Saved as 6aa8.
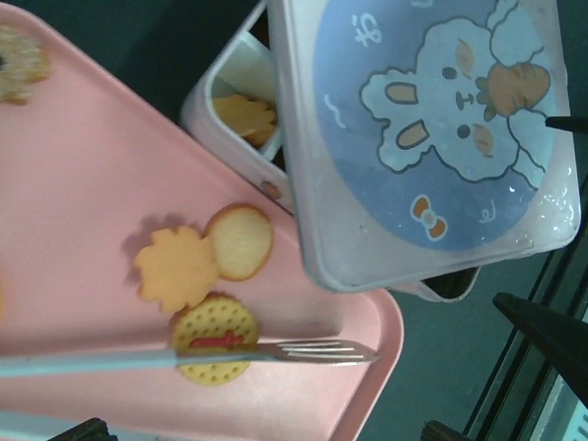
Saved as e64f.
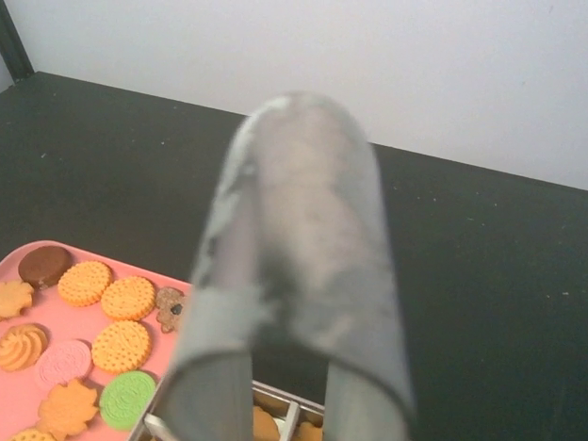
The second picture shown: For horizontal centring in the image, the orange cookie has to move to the right.
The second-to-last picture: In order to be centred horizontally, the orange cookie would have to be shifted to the right.
